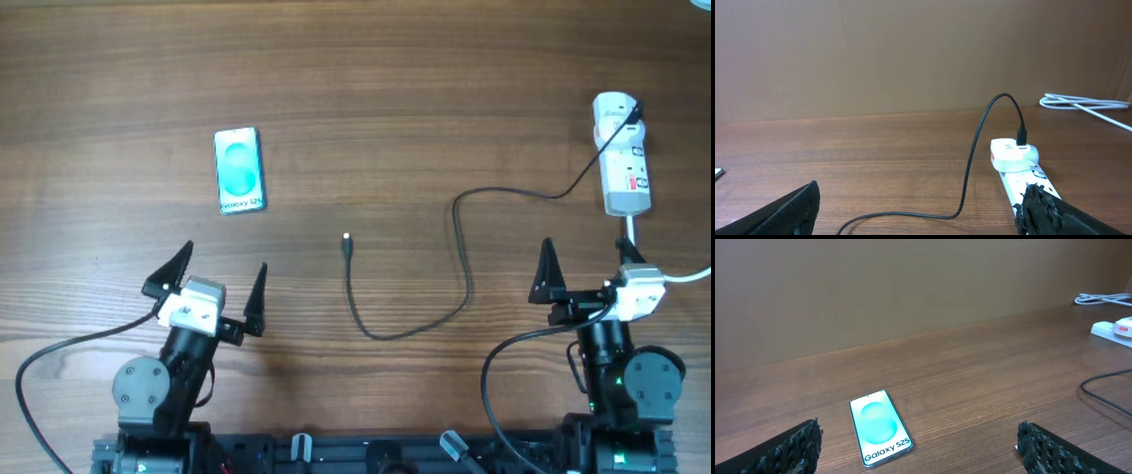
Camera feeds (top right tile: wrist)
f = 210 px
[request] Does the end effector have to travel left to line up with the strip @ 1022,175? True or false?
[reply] False.
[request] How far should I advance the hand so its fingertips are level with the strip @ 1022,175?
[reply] About 185 millimetres.
